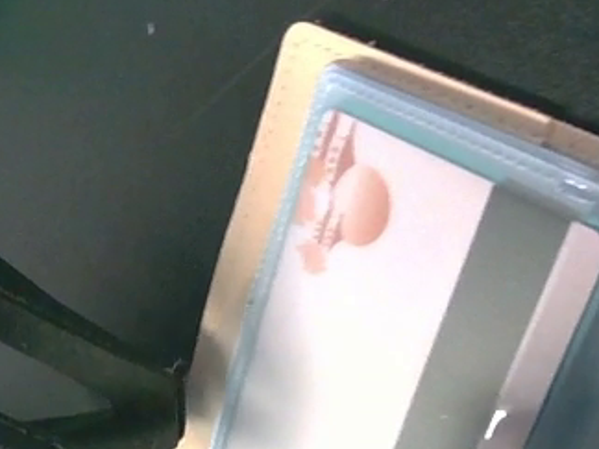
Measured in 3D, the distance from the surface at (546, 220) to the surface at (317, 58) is 0.062m.
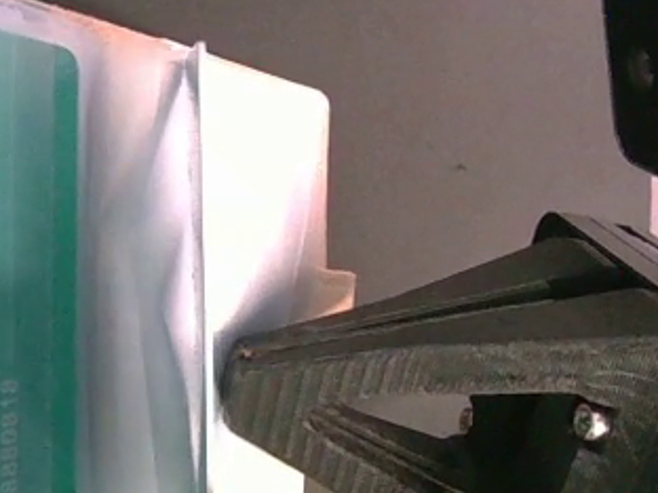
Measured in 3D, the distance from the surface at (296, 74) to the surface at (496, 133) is 0.146m.
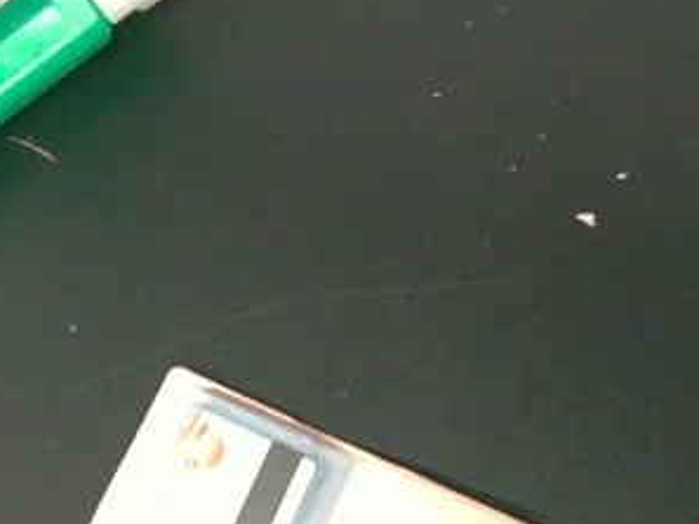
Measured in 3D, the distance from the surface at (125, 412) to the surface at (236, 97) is 0.145m.
